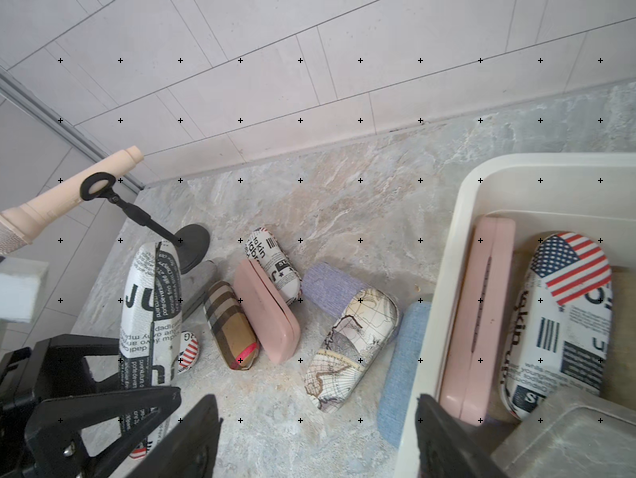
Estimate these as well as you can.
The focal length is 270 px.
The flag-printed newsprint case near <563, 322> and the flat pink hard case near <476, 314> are 3 inches apart.
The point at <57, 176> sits 27 inches from the camera.
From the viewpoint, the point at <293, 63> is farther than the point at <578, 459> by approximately 12 inches.
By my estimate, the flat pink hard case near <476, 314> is 8 inches from the camera.
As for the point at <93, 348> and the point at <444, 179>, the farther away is the point at <444, 179>.
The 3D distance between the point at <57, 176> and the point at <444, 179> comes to 36 inches.
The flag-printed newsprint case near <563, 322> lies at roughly 9 inches from the camera.
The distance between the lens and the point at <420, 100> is 20 inches.
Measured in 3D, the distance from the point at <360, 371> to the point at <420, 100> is 18 inches.
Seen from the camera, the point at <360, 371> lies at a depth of 12 inches.
